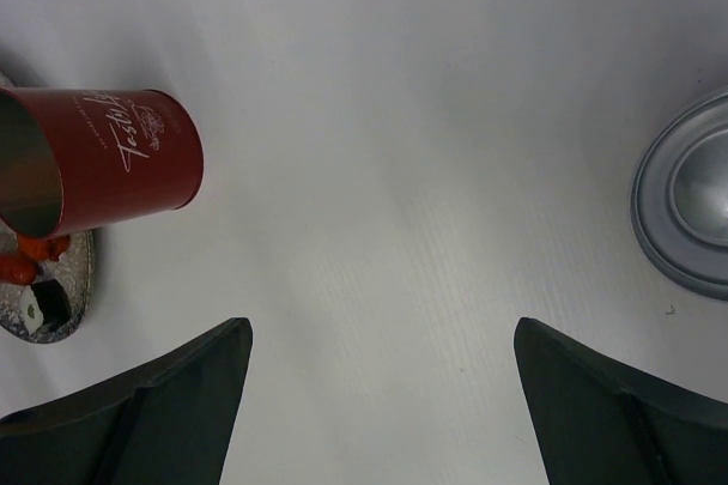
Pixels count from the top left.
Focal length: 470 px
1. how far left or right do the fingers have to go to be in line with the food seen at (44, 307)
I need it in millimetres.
left 308
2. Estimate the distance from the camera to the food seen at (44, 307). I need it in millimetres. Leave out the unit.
421
